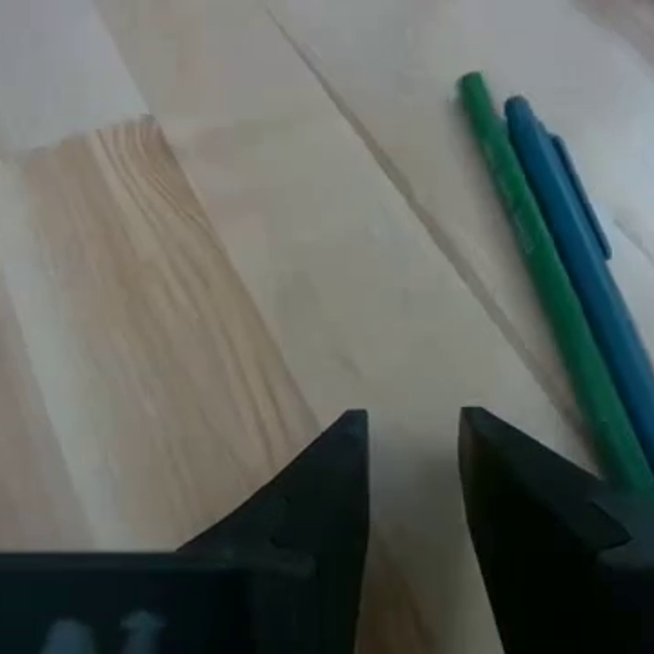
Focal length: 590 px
**Question:** Estimate the sideways and vertical offset of the teal-blue pen from the gripper's line of sight. [centimeters] Format: JSON Positive means right and down.
**Answer:** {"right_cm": 3.9, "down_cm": -3.4}

**Question:** Along the direction of approach, how far does the teal-blue pen lie ahead of the tips in centimeters? Format: JSON
**Answer:** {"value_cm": 4.0}

**Question:** The green pencil, left of the hand or right of it? Format: JSON
**Answer:** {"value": "right"}

